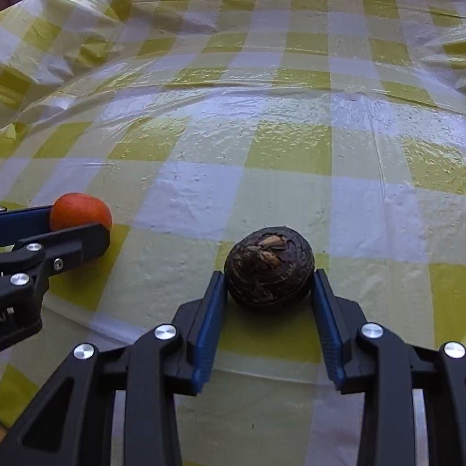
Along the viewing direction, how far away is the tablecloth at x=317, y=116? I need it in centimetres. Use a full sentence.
From the viewpoint of this photo, the tablecloth at x=317, y=116 is 21.6 cm away.
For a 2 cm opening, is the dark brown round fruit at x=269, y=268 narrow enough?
No
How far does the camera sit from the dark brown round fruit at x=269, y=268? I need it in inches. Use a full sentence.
The dark brown round fruit at x=269, y=268 sits 4.3 in from the camera.
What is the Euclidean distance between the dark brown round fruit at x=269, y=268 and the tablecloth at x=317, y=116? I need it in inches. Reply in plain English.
Straight-line distance, the dark brown round fruit at x=269, y=268 to the tablecloth at x=317, y=116: 6.0 in.
